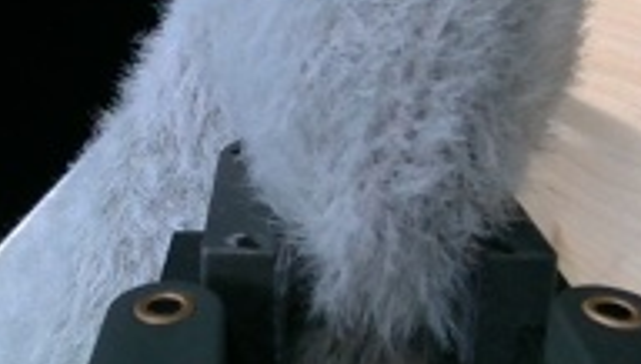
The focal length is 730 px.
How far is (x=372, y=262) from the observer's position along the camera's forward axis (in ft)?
0.263

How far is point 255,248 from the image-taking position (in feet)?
0.254

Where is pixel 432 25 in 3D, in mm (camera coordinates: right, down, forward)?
(12, -17, 76)

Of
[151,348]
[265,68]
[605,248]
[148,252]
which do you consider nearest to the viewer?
[151,348]

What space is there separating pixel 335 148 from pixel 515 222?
22 millimetres

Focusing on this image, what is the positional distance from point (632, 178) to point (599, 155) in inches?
0.81

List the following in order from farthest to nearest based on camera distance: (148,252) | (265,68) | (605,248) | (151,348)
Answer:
(605,248) > (148,252) > (265,68) > (151,348)

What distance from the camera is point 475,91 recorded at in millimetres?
77

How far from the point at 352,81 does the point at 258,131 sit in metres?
0.014

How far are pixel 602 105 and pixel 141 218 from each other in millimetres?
288

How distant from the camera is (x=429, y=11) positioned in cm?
7.6

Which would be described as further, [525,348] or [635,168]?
[635,168]

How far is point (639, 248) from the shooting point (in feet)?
1.021

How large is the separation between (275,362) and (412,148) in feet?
0.088

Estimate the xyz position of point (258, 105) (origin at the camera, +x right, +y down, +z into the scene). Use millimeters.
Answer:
(-8, -9, 87)

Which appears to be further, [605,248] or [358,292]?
[605,248]

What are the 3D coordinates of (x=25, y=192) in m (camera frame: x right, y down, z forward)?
(-0.429, 0.015, 1.029)

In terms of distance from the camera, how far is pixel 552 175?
0.351 m

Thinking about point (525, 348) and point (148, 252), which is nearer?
point (525, 348)

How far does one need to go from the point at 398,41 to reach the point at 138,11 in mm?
981

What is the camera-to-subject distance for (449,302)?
0.083 meters

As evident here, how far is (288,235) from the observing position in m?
0.084

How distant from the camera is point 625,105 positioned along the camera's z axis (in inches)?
13.87
